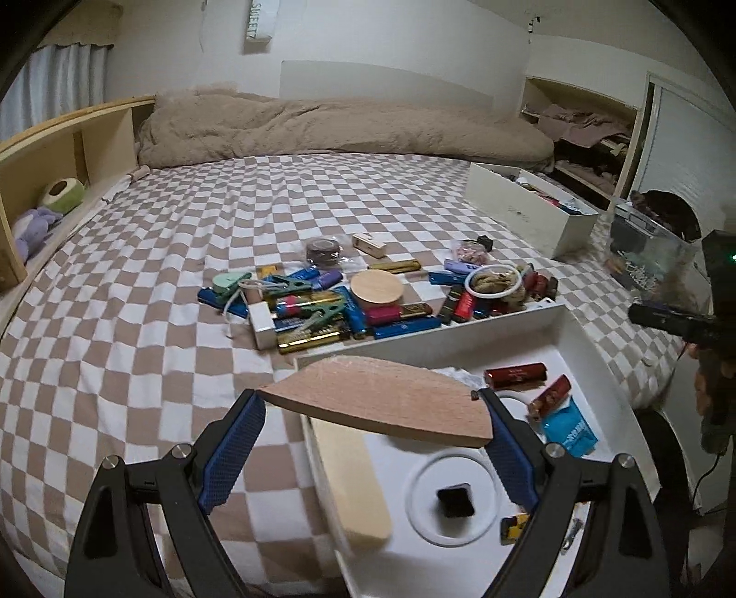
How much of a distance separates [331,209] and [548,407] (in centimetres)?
51.2

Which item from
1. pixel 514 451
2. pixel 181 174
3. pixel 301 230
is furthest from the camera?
pixel 181 174

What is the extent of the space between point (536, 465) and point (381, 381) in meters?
0.07

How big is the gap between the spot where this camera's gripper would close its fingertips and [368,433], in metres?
0.10

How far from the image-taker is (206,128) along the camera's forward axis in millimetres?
715

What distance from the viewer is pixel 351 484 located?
0.17m

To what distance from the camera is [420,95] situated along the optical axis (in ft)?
3.58

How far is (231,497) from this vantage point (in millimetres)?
153

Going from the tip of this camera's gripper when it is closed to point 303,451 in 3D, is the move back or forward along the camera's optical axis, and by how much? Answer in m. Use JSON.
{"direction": "forward", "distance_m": 0.066}

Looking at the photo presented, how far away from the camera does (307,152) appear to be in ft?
2.93

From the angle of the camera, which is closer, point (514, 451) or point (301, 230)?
point (514, 451)

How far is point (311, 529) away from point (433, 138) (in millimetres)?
1229

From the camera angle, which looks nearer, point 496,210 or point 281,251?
point 281,251

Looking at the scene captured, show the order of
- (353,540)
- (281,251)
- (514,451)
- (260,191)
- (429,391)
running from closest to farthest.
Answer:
(514,451), (429,391), (353,540), (281,251), (260,191)

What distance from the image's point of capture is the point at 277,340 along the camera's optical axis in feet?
0.92

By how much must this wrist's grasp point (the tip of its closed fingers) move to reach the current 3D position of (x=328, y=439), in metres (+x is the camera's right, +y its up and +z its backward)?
(-0.026, -0.056, -0.061)

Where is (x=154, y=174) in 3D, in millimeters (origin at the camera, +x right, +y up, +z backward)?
(-708, 472, -663)

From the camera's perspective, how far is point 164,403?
0.20 m

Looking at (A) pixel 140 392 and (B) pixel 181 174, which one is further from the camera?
(B) pixel 181 174

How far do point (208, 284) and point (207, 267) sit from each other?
0.137 feet

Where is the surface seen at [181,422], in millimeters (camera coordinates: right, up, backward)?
(-153, -90, -188)

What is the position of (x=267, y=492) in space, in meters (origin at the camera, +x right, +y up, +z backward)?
(-0.069, -0.127, -0.164)

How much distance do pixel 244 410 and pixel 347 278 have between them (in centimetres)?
30.2

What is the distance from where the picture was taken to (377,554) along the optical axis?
0.483 ft

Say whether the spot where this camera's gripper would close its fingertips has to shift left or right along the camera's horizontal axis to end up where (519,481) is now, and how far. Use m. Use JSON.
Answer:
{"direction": "right", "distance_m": 0.046}

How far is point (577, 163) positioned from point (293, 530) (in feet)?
6.04

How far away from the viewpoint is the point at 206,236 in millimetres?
428
